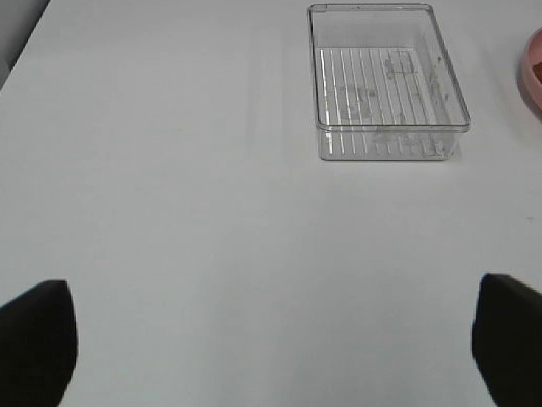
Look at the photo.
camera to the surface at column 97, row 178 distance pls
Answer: about 46.1 cm
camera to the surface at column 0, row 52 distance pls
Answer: about 57.2 cm
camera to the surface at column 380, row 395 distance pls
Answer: about 34.5 cm
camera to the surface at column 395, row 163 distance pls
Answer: about 47.4 cm
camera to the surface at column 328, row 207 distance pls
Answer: about 44.2 cm
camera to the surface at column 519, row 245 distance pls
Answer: about 41.9 cm
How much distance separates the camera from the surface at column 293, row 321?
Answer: about 37.7 cm
